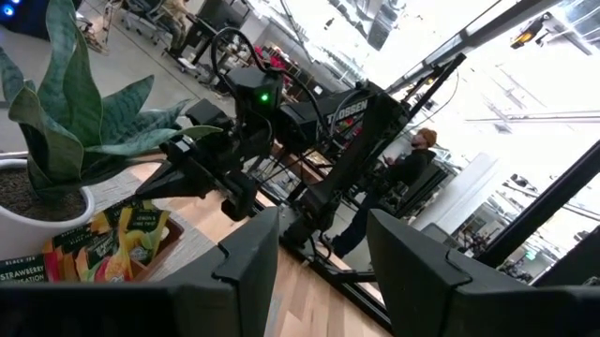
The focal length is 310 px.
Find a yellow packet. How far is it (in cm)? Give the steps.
Location: (142, 223)
Edge pixels: (131, 257), (146, 209)
Size in pixels = √((146 - 131)² + (257 - 209)²) = 50 px
Actual size ≈ 5.9 cm
Distance from the camera = focal length × actual size / size in pixels = 310 × 5.9 / 50 = 36.6 cm
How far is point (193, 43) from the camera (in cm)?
509.5
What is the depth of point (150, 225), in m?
0.374
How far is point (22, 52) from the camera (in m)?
2.577
